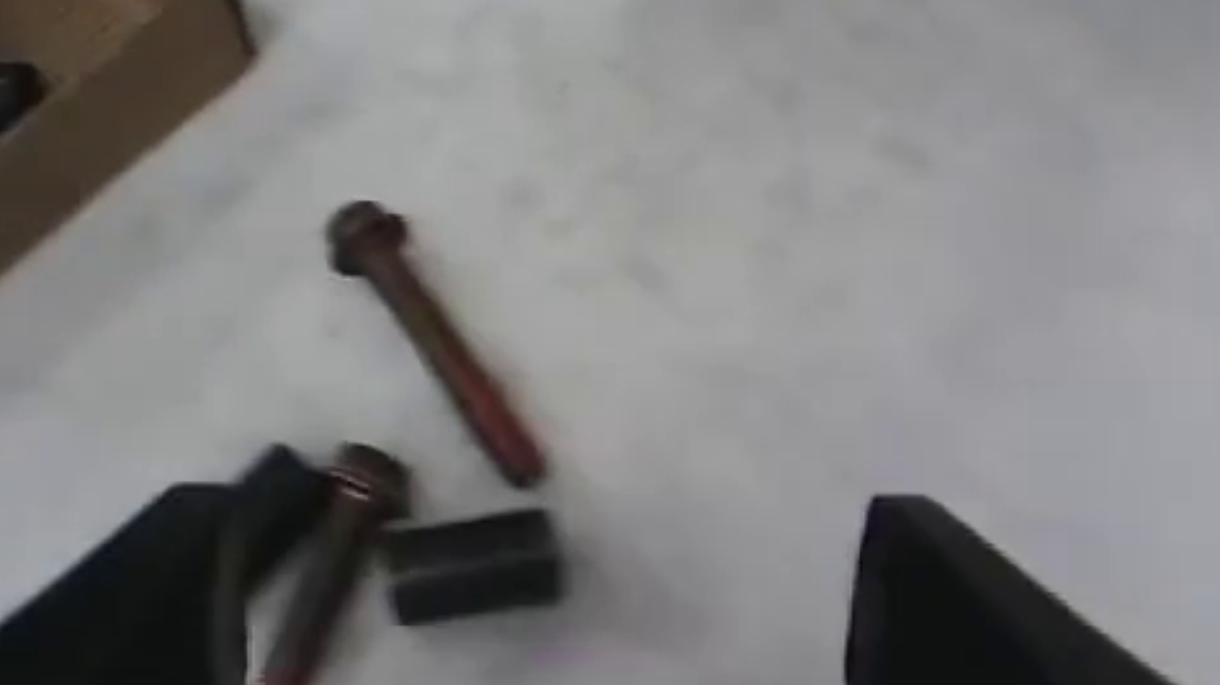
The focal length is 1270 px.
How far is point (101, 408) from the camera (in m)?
0.286
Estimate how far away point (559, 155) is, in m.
0.318
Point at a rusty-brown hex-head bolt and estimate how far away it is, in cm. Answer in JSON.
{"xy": [364, 233], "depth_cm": 29.1}
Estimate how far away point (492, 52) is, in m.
0.339
